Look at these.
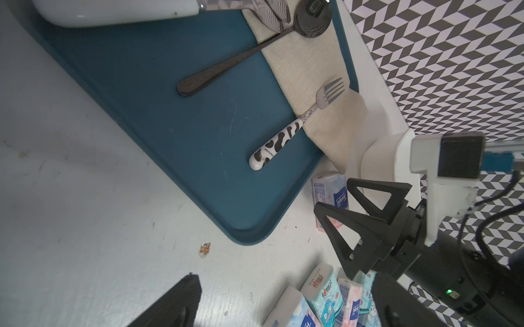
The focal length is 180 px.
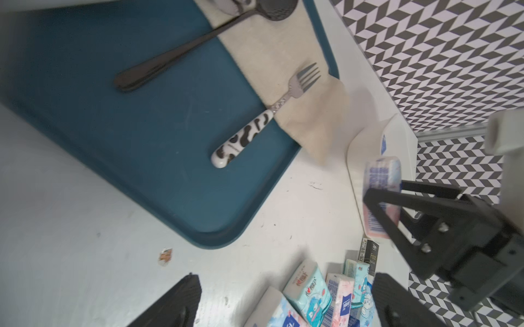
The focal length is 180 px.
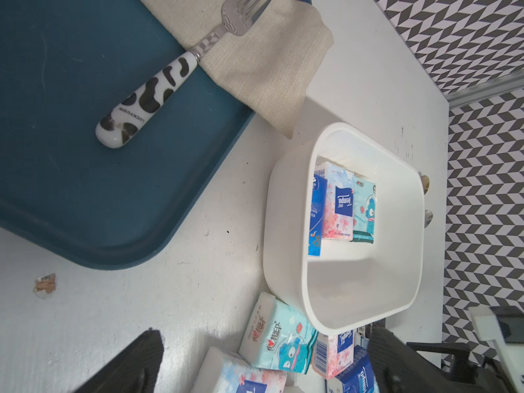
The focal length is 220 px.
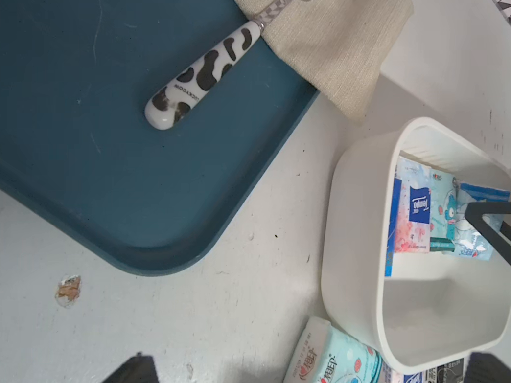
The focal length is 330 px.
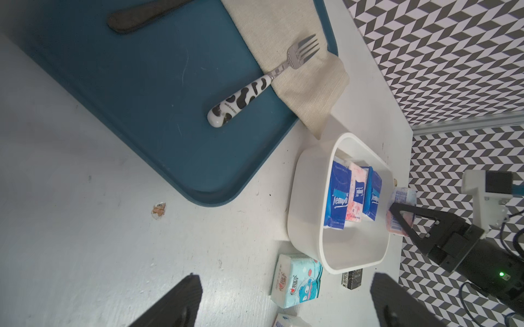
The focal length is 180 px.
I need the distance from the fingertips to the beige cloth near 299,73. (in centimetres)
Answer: 23.0
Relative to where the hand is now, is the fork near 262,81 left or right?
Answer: left
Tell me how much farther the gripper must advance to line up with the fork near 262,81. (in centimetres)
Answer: 15.5
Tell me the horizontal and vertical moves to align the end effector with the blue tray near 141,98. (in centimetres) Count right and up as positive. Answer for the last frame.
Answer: [-10.1, +7.2]
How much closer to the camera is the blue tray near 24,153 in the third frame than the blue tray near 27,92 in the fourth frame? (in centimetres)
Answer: 2.6
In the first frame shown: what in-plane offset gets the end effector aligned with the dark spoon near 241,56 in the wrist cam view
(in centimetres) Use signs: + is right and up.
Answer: [-3.1, +10.1]
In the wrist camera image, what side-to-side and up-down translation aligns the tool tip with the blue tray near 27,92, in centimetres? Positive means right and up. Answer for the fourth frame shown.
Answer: [-11.2, +5.3]
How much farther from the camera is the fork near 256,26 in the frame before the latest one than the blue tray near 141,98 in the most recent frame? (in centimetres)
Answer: 6.1
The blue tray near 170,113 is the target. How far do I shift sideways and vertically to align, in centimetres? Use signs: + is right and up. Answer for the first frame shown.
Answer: [-7.9, +6.2]
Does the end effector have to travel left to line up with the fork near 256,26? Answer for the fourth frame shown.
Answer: Yes.
